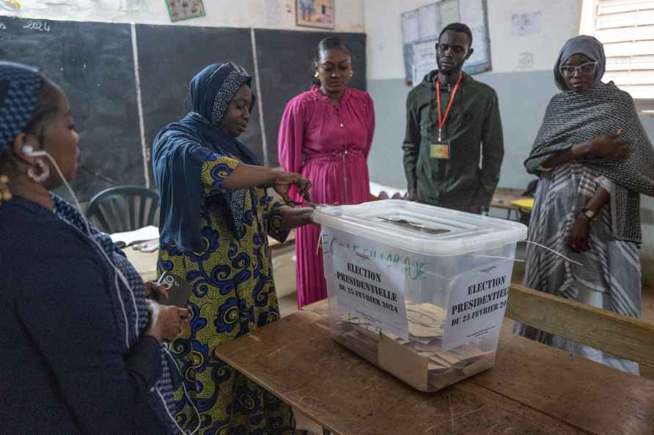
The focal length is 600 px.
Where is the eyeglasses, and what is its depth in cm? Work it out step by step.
Position in the image: (581, 68)
Edge pixels: (561, 71), (597, 66)
Apparent size = √((597 − 561)² + (71 − 66)²) = 36 px
True size ≈ 14.8 cm
Depth = focal length × true size / apparent size = 600 × 14.8 / 36 = 246.7 cm
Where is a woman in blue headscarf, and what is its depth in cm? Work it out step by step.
Position in the image: (221, 247)
Edge pixels: (212, 65), (229, 431)
Apparent size = √((229 − 212)² + (431 − 65)²) = 366 px
True size ≈ 118.0 cm
Depth = focal length × true size / apparent size = 600 × 118.0 / 366 = 193.4 cm
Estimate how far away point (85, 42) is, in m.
3.396
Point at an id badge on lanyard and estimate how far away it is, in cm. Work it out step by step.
Position in the image: (441, 143)
Edge pixels: (438, 159), (459, 74)
Apparent size = √((459 − 438)² + (159 − 74)²) = 88 px
True size ≈ 41.9 cm
Depth = focal length × true size / apparent size = 600 × 41.9 / 88 = 285.7 cm
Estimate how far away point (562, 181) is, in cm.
251.8
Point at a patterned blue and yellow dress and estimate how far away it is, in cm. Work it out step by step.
Position in the image: (228, 310)
Edge pixels: (226, 433), (230, 158)
Apparent size = √((230 − 226)² + (433 − 158)²) = 275 px
True size ≈ 89.4 cm
Depth = focal length × true size / apparent size = 600 × 89.4 / 275 = 195.1 cm
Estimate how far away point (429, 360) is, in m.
1.538
